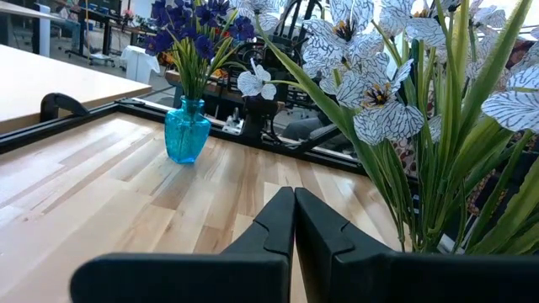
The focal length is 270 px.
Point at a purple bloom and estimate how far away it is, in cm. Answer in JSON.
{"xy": [203, 43], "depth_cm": 44.8}
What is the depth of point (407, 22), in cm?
11.9
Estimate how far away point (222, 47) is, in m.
0.46
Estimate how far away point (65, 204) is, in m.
0.35
